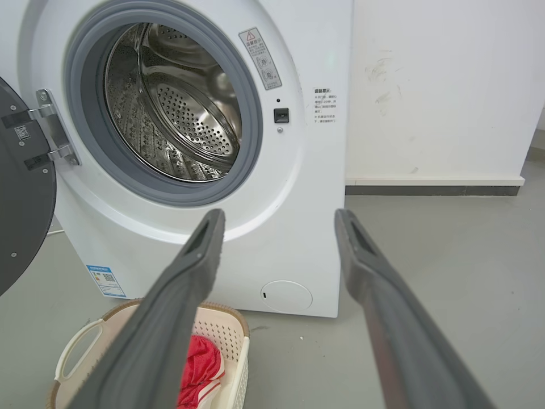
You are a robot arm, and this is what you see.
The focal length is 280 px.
The range from the camera to the white washing machine @ 287,238 is 0.528 meters.
The range from the camera to the point at 426,233 is 0.891 meters.
The range from the camera to the point at 85,275 is 0.871 meters.
The range from the camera to the point at 187,224 is 0.572 meters.
The range from the camera to the point at 1,307 is 0.787 meters.
The range from the camera to the point at 163,103 is 0.845 meters.
In camera coordinates, the point at 444,72 has a depth of 0.850 meters.
